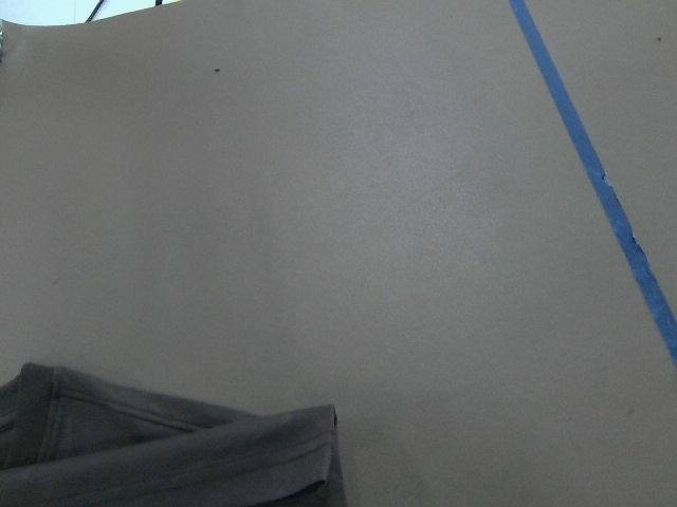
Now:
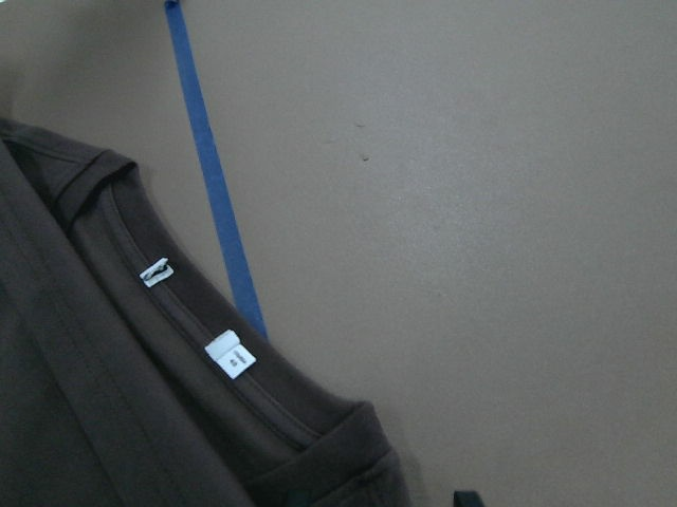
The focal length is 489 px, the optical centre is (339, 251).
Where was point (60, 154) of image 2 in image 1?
out of view
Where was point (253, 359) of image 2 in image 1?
out of view
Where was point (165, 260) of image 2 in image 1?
out of view
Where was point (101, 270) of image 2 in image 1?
out of view
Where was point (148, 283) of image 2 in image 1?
out of view
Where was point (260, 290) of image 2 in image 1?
out of view
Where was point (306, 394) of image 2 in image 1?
out of view
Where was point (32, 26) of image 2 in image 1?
out of view
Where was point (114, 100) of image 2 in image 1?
out of view
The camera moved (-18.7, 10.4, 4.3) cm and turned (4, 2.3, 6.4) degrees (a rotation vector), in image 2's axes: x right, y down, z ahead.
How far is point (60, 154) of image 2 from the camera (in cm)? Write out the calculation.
In image 1: out of view, so can't triangulate
Estimated depth ≈ 26.2 cm
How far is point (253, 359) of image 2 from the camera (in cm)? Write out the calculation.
In image 1: out of view, so can't triangulate
Estimated depth ≈ 19.9 cm
